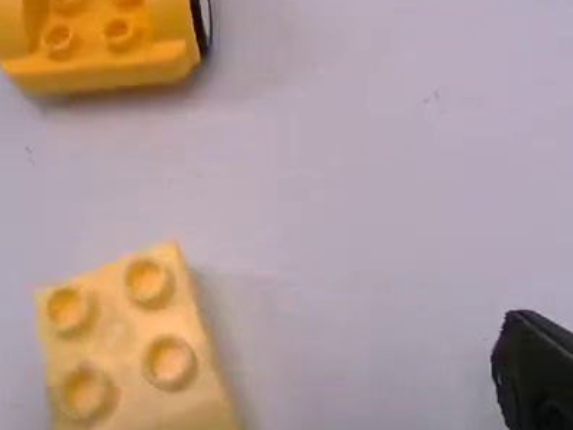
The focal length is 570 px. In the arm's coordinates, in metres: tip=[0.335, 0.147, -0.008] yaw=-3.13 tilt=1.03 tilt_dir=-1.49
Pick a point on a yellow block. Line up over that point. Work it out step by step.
Yellow block: at (148, 401)
Spot straight below the gripper: (253, 381)
Error right in the picture: about -0.018 m
Error up in the picture: about -0.007 m
Picture right, in the arm's axes = (cos(yaw), sin(yaw)) = (cos(-3.13), sin(-3.13)) = (-1.000, -0.012)
Picture up, in the arm's axes = (-sin(yaw), cos(yaw)) = (0.012, -1.000)
Move = error right * picture right + error up * picture up = -0.018 * (-1.000, -0.012) + (-0.007) * (0.012, -1.000) = (0.018, 0.007) m
New position = tip + move = (0.335, 0.147) + (0.018, 0.007) = (0.353, 0.154) m
Distance to move = sqrt(0.018^2 + 0.007^2) = 0.019 m
Lined up before moving (within 0.02 m)? 0.019 < 0.02, so yes
